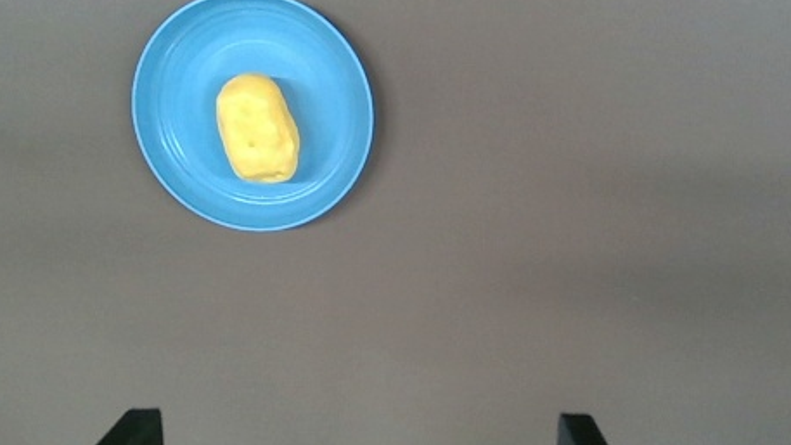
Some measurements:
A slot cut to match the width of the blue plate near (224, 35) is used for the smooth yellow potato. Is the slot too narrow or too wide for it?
too wide
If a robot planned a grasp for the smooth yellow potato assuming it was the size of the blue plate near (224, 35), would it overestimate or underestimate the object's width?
overestimate
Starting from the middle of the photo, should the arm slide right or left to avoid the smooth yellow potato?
right
